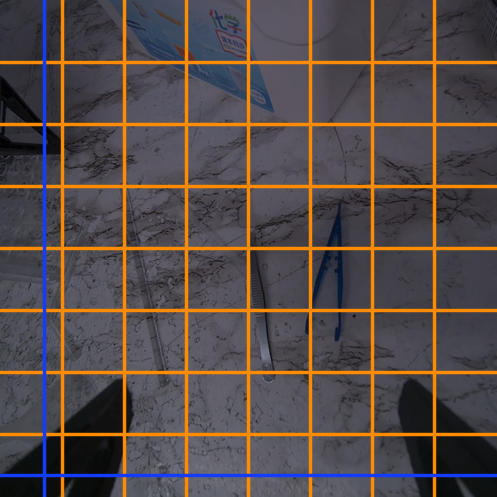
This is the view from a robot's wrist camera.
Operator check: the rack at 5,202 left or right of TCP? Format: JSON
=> {"estimate": "left"}
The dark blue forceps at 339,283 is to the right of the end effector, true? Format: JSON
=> {"estimate": true}
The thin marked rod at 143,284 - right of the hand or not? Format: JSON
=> {"estimate": false}
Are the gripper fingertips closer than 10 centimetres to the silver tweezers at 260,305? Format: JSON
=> {"estimate": false}
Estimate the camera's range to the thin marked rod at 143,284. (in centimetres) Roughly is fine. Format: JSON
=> {"estimate_cm": 27}
